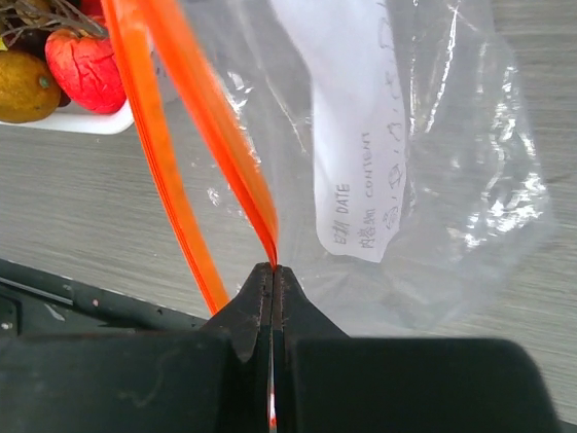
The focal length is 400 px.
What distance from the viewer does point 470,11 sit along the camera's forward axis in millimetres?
298

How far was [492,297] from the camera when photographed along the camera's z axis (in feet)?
1.05

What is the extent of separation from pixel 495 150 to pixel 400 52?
0.340 feet

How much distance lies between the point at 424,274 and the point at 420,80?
155 mm

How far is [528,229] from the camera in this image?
1.003ft

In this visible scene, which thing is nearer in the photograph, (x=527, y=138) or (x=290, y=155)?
(x=527, y=138)

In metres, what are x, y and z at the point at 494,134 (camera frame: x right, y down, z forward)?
(0.155, -0.062, 0.304)

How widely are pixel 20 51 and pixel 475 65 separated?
1.090 feet

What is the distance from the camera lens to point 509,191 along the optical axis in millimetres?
307

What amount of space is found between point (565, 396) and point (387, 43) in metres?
0.31

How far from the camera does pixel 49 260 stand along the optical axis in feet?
1.65

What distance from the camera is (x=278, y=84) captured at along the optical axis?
13.97 inches

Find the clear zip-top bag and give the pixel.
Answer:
[425,132]

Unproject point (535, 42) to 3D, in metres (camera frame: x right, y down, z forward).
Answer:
(0.175, -0.123, 0.288)

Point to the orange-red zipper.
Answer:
[157,111]

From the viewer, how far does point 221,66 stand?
0.37m

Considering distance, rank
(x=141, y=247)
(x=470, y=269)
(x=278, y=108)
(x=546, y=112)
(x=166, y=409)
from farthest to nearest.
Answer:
(x=141, y=247) → (x=278, y=108) → (x=470, y=269) → (x=546, y=112) → (x=166, y=409)

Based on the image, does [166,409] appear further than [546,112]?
No

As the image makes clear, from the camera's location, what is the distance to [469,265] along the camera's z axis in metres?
0.32
